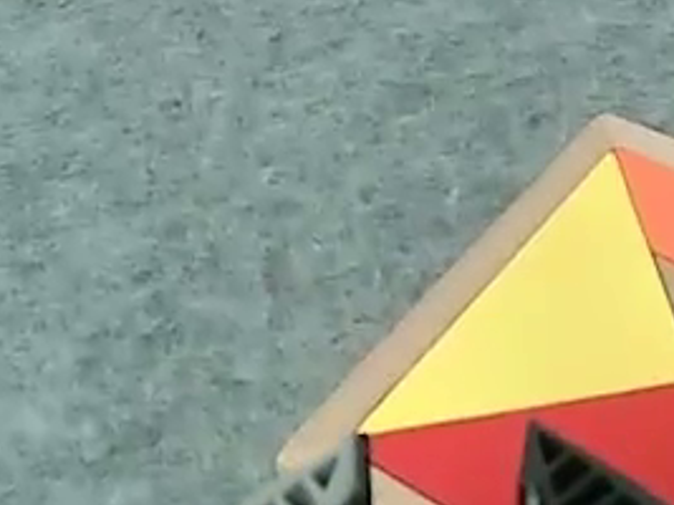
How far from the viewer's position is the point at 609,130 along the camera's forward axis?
27.0 cm

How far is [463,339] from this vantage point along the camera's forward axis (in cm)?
23.3

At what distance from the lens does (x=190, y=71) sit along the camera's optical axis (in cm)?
32.2

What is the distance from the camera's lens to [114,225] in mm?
286

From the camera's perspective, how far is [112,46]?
334mm

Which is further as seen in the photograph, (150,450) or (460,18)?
(460,18)

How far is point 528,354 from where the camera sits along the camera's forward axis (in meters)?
0.23

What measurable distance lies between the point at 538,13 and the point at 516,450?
0.15 meters

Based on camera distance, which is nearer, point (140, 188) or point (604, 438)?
point (604, 438)

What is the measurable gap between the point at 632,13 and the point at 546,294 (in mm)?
113

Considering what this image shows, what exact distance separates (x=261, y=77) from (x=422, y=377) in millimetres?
120

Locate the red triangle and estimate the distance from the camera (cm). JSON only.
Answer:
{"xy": [647, 438], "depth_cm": 21.0}

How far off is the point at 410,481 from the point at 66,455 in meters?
0.07

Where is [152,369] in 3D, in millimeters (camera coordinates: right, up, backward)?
(-39, -25, -254)

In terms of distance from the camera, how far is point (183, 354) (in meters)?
0.26

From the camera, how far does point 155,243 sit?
0.28m

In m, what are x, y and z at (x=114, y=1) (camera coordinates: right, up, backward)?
(-0.064, 0.073, -0.350)

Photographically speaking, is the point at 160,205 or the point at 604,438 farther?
the point at 160,205
